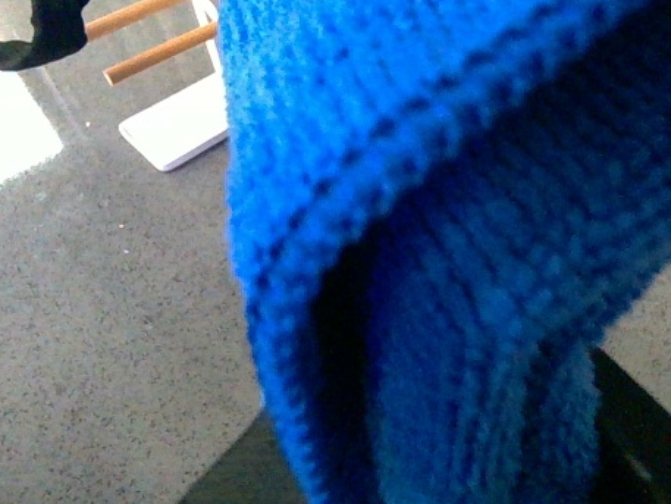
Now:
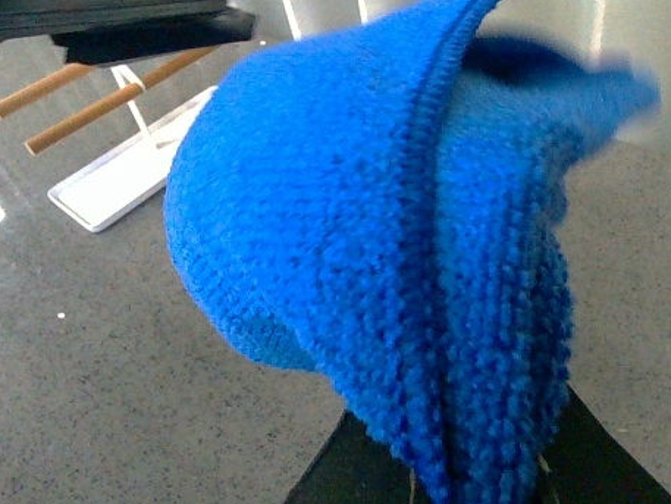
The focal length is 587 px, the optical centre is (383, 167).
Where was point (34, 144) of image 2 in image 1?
[112, 74]
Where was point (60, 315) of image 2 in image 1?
[126, 251]
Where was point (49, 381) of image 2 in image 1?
[111, 317]
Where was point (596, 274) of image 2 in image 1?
out of view
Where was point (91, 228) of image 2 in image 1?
[160, 167]
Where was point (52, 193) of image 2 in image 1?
[122, 126]
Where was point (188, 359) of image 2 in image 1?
hidden
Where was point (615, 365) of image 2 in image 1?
out of view
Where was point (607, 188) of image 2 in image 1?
out of view
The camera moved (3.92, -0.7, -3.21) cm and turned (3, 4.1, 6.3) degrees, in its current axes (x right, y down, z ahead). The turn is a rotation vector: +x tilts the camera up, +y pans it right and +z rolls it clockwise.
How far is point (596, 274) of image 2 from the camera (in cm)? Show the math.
Match in image 1: out of view, so can't triangulate
Depth ≈ 46.7 cm
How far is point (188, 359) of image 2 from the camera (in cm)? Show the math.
Match in image 1: hidden, so can't triangulate
Depth ≈ 46.7 cm
